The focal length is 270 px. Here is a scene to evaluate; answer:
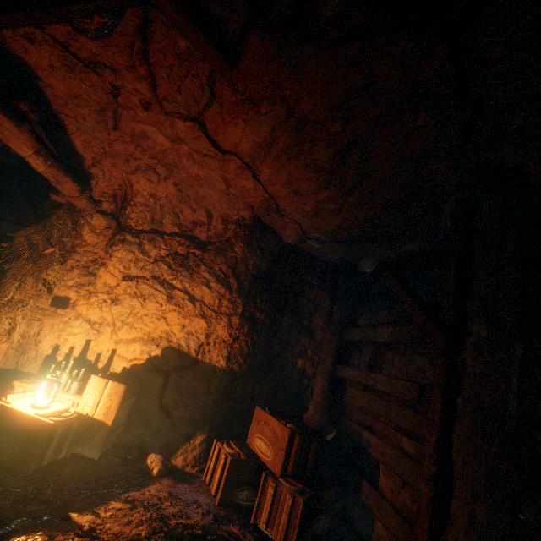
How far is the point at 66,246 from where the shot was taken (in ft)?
16.2

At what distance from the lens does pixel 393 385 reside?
3.54 m

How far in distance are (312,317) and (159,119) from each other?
15.1ft

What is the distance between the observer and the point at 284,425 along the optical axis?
385cm

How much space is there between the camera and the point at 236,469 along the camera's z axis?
12.6ft

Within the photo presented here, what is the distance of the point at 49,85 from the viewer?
11.2 feet

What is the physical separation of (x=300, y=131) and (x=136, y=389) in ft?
15.8

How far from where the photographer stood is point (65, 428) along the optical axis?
3.75 meters

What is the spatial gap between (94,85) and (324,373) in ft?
18.7

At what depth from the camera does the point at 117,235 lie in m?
5.13

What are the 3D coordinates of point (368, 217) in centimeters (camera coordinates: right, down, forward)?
(150, -80, 411)

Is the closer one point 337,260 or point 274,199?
point 274,199

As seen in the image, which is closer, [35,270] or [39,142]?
[39,142]

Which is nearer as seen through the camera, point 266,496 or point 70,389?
point 266,496

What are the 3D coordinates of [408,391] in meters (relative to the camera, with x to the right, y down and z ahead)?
(1.65, 1.45, 3.24)

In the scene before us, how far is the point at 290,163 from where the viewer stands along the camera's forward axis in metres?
3.42

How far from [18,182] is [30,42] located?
297 cm

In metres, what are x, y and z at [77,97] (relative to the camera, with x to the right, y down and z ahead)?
(-2.51, -2.25, 3.52)

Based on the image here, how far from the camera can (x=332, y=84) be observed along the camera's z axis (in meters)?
2.31

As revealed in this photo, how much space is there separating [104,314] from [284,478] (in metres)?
4.20

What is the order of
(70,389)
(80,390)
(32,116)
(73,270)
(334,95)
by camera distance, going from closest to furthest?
(334,95), (32,116), (70,389), (80,390), (73,270)

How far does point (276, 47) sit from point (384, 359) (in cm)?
443

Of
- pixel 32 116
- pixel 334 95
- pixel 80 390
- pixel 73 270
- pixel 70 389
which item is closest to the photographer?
pixel 334 95
